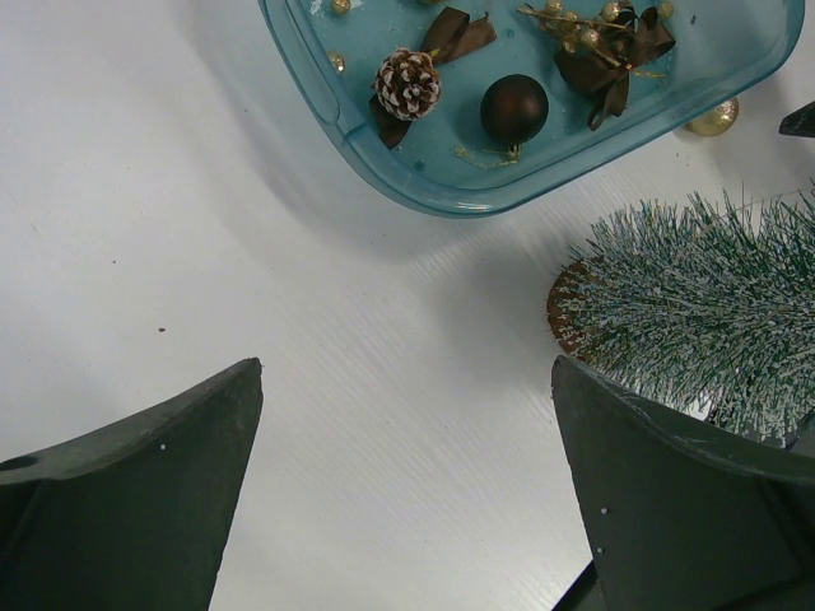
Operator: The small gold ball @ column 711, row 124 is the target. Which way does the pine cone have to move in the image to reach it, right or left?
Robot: right
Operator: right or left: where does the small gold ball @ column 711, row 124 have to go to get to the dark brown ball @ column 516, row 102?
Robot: left
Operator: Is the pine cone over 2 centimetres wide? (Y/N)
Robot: Y
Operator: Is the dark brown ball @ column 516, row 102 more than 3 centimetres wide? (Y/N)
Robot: Y
